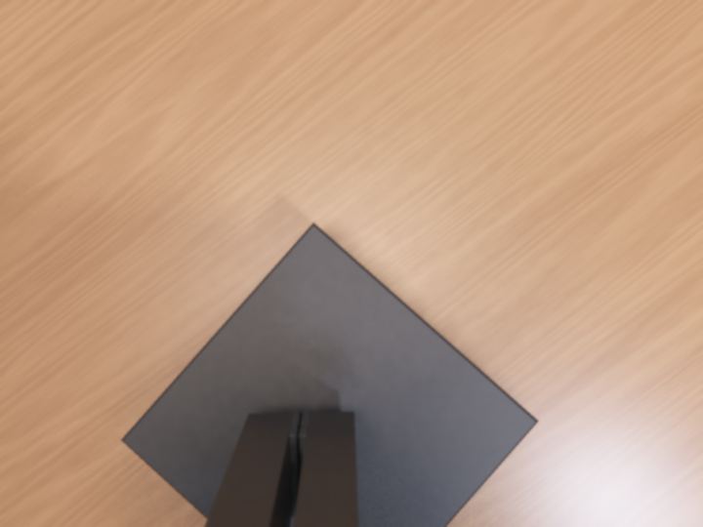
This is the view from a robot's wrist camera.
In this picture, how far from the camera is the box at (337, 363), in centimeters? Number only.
16.7
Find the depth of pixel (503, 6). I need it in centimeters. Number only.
19.4
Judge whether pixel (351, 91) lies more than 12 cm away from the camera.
Yes.
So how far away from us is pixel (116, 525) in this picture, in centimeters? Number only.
19.1
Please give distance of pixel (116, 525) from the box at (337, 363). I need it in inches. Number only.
3.6
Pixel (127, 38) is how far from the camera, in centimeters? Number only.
19.6
